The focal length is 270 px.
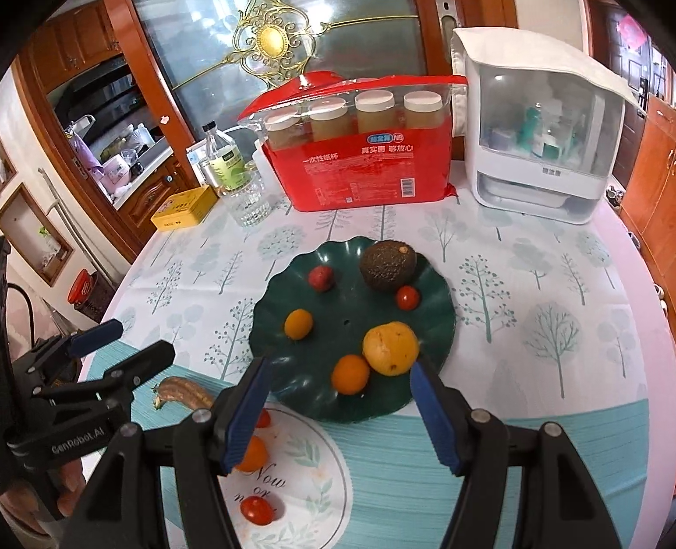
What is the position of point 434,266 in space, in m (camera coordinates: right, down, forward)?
(0.130, -0.012, 0.345)

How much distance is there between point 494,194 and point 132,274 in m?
0.811

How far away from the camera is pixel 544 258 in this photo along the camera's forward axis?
0.307m

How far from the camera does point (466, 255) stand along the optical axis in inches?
13.60

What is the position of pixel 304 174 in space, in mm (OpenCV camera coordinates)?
(-53, -159, 403)

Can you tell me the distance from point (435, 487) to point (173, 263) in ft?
1.959

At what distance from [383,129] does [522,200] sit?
25.7cm

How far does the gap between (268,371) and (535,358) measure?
0.288 m

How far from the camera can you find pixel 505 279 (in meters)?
0.305

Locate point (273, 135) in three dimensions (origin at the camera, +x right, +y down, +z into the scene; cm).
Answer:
(-9.4, -20.4, 34.7)

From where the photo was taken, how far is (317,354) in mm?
298

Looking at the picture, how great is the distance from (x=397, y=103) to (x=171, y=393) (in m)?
0.490

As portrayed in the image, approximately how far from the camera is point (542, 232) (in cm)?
33.7

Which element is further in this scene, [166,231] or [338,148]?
[166,231]

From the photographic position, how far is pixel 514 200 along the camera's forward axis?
0.367 metres

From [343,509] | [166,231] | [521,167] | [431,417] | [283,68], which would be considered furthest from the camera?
[166,231]

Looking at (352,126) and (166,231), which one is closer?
(352,126)

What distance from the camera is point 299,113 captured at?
0.332 metres

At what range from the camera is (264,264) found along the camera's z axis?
422 mm

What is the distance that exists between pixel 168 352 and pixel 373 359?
176 millimetres

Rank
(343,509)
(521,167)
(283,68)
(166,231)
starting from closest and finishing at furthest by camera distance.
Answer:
(343,509) → (521,167) → (283,68) → (166,231)

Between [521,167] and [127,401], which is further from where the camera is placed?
[521,167]

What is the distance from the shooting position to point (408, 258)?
283 millimetres
